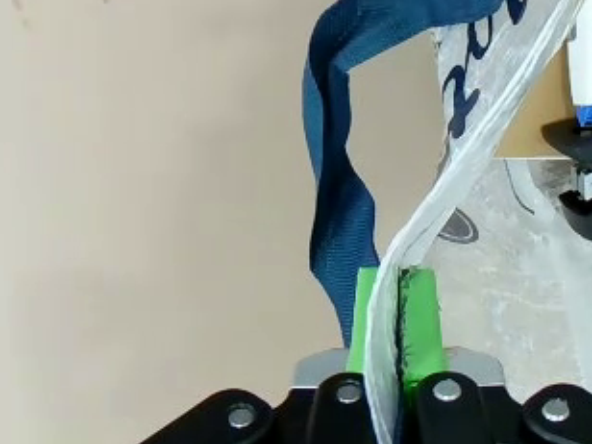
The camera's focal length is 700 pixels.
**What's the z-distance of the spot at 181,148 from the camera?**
Approximately 38.8 cm

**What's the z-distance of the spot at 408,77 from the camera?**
Approximately 35.4 cm

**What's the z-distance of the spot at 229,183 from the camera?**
Approximately 39.0 cm

